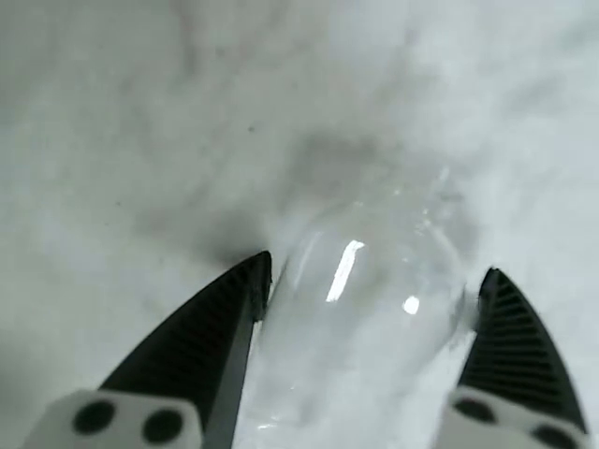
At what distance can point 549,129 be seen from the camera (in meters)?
0.134

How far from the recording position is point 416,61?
0.125 m

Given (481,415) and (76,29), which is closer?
(481,415)

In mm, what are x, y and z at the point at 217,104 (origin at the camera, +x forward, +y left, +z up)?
(126, 27, 36)

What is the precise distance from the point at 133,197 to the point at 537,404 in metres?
0.120

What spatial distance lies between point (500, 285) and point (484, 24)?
0.076 meters

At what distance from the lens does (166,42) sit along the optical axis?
0.393ft

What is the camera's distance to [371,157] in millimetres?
134

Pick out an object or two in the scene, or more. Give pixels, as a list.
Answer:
- clear plastic bottle (370, 318)

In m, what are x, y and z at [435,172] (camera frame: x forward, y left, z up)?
(0.136, -0.041, 0.017)

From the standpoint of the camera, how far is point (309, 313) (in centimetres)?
14.5

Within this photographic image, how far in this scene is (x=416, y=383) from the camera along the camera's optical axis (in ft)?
0.530

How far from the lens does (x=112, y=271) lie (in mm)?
141

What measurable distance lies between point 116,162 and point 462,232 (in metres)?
0.114

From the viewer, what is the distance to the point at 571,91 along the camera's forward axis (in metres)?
0.131

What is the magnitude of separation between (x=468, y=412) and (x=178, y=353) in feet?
0.202

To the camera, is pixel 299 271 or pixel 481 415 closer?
pixel 481 415
